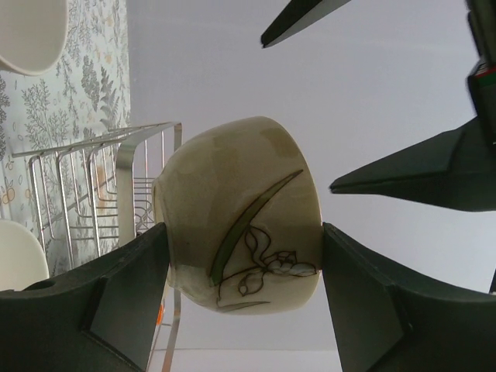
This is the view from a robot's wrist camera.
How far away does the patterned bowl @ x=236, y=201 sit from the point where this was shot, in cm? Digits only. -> 13.0
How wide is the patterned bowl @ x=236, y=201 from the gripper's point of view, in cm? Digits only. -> 6.8
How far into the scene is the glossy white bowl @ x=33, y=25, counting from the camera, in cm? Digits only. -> 21.4
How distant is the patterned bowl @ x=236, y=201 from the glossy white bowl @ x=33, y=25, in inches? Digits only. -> 8.2
